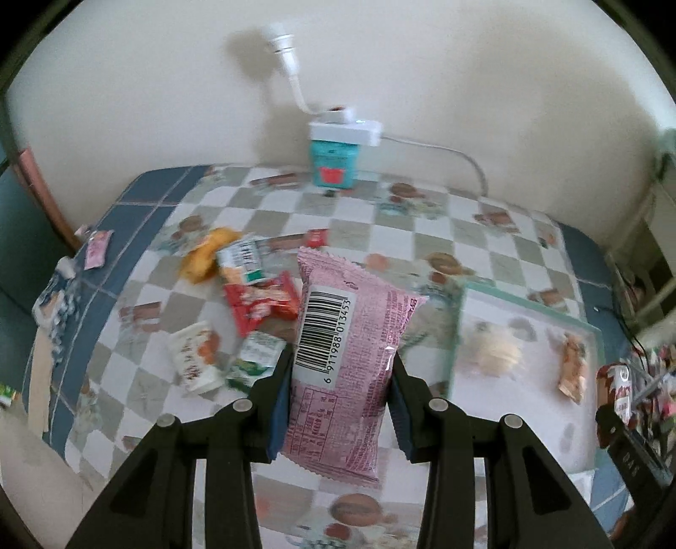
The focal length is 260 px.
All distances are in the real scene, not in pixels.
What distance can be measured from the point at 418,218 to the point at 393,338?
0.36 meters

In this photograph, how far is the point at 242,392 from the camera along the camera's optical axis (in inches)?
10.19

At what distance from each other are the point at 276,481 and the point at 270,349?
0.476ft

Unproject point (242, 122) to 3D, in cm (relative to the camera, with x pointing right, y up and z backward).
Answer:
(-19.1, 33.9, -42.0)

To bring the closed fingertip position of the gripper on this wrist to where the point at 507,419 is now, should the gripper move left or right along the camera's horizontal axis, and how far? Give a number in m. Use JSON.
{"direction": "right", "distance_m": 0.054}

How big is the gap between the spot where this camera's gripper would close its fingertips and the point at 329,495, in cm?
18.6

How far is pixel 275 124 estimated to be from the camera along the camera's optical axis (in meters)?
0.42

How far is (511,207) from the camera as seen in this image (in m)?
0.43

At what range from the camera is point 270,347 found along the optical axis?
26.5 centimetres

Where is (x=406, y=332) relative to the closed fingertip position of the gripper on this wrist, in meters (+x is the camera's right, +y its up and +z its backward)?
(0.083, -0.016, -0.169)

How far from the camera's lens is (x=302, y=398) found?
3.63 inches

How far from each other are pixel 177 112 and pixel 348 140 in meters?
0.41

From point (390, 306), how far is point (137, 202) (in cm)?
64.4

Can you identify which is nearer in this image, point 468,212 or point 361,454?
point 361,454

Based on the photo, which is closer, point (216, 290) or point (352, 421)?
point (352, 421)

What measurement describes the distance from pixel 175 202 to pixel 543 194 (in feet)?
2.57

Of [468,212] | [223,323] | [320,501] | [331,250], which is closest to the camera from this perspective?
[320,501]

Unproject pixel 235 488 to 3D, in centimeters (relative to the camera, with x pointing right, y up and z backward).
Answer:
(-2.3, -4.6, -4.4)

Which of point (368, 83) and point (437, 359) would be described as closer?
point (437, 359)

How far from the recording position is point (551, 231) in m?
0.40

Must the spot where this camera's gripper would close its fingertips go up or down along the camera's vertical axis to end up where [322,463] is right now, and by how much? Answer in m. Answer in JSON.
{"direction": "down", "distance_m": 0.038}

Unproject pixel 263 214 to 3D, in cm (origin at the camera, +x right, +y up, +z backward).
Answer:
(-12.3, 12.7, -41.0)

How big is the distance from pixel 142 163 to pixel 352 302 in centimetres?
78.4

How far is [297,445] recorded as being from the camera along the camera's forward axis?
0.299ft

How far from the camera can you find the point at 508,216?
0.42 metres

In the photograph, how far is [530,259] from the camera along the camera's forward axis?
0.37 meters

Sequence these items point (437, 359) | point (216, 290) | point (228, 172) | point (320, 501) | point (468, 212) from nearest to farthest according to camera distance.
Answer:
point (320, 501), point (437, 359), point (216, 290), point (468, 212), point (228, 172)
